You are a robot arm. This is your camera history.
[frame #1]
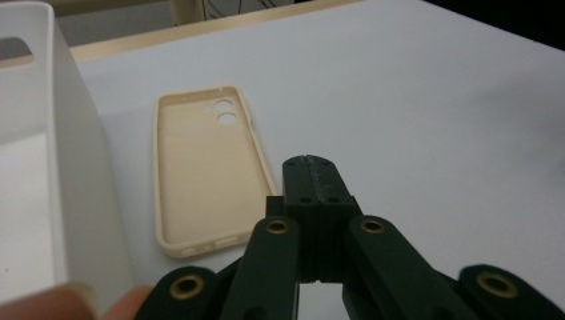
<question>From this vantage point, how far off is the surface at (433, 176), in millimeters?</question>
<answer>250 mm</answer>
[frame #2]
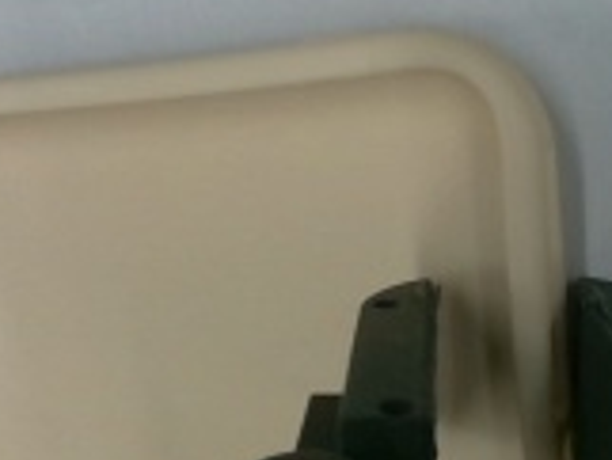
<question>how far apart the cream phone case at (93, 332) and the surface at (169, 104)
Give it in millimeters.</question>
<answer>41 mm</answer>
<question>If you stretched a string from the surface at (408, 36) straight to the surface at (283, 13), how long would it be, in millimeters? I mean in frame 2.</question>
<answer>19 mm</answer>
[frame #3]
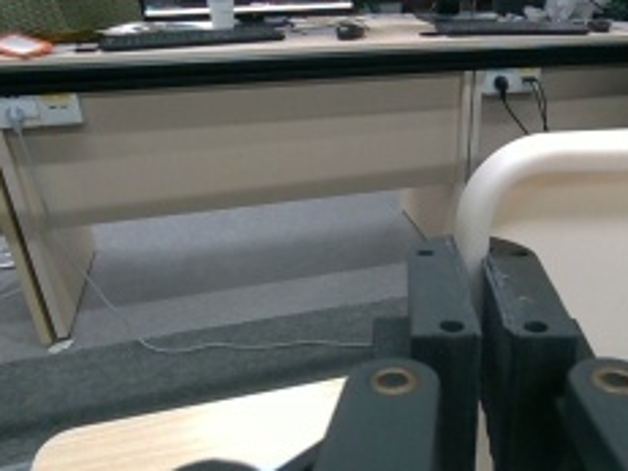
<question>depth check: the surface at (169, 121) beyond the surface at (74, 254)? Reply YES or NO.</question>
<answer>NO</answer>
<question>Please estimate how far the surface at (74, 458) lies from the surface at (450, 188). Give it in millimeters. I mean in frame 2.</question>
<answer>88 mm</answer>
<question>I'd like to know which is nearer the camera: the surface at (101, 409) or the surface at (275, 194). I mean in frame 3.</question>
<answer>the surface at (101, 409)</answer>
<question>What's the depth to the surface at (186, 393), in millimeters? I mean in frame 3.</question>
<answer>1500 mm</answer>
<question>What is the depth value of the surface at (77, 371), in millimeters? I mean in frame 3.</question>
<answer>1608 mm</answer>
